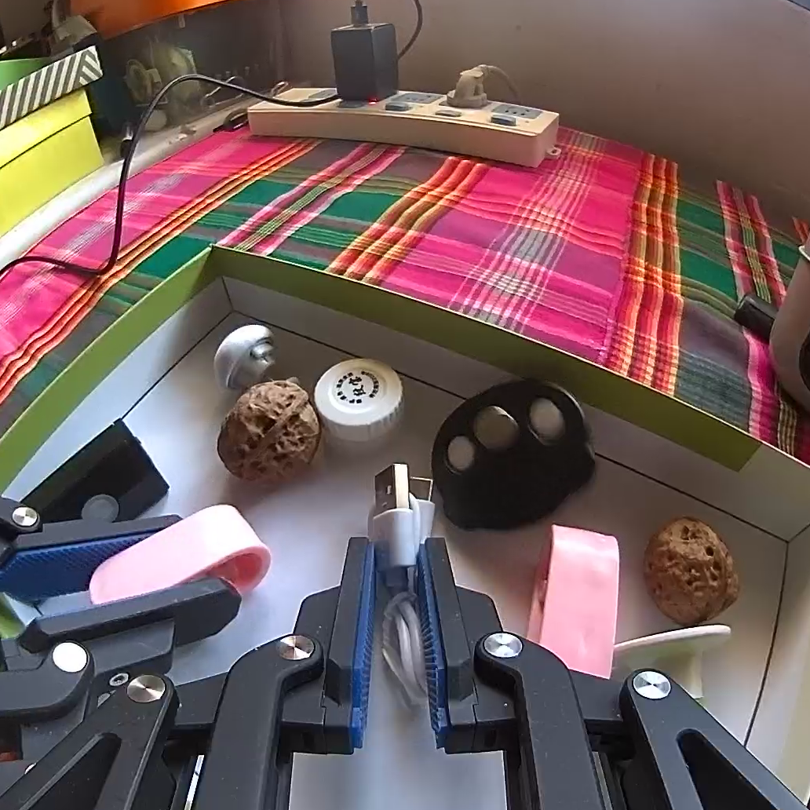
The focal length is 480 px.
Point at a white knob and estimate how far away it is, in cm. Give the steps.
Location: (241, 362)
Opposite edges: (219, 382), (270, 330)
Span in the image = √((270 - 219)² + (382 - 330)²) = 73 px
Actual span ≈ 2.5 cm
Distance from the camera = focal length · actual span / span in the image = 480 · 2.5 / 73 = 16.4 cm
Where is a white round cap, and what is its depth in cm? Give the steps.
Location: (358, 400)
Opposite edges: (314, 401), (403, 401)
Span in the image = 403 - 314 = 89 px
Actual span ≈ 2.6 cm
Distance from the camera = focal length · actual span / span in the image = 480 · 2.6 / 89 = 14.0 cm
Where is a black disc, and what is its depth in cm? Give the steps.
Location: (510, 456)
Opposite edges: (432, 483), (588, 428)
Span in the image = √((588 - 432)² + (483 - 428)²) = 165 px
Actual span ≈ 4.6 cm
Distance from the camera = focal length · actual span / span in the image = 480 · 4.6 / 165 = 13.4 cm
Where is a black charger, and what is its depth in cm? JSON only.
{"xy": [366, 62], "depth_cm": 29.0}
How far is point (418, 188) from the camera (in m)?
0.263
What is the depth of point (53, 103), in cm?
29.1
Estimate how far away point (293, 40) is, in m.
0.442
